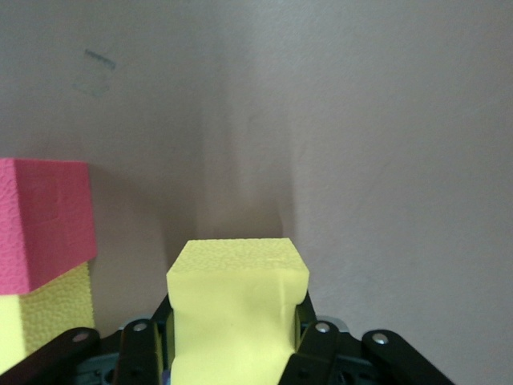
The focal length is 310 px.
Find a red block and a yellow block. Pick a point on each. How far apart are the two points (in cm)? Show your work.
Red block: at (46, 224), depth ≈ 15.0 cm
Yellow block: at (236, 289), depth ≈ 13.1 cm
Offset in the image plane ≈ 9.7 cm
Depth offset = 15.0 − 13.1 = 1.9 cm
Straight-line distance = √(offset in the image plane² + depth offset²) = √(9.7² + 1.9²) = 9.9 cm
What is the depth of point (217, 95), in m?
0.190
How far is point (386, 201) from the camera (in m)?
0.198
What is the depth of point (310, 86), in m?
0.191
